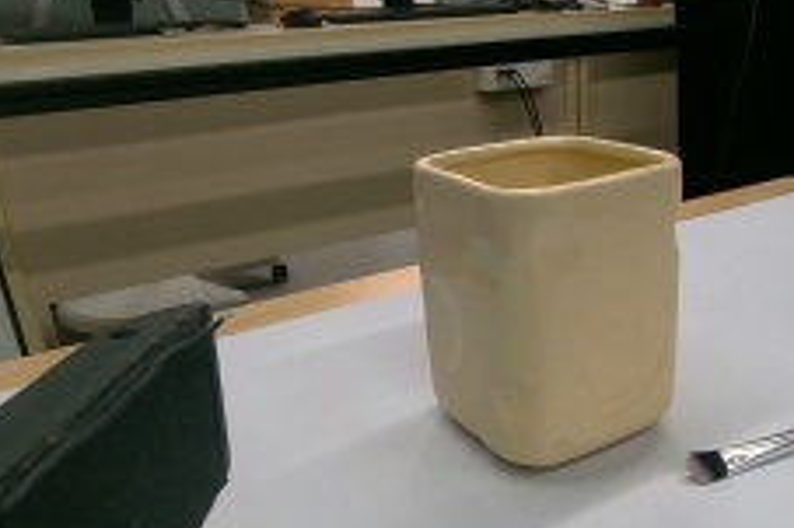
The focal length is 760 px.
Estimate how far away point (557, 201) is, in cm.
24.5
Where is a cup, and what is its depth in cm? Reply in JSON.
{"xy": [547, 211], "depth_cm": 24.4}
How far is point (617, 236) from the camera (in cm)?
26.1
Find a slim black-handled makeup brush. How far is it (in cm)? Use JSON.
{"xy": [729, 463], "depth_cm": 28.3}
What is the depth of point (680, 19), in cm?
154.6
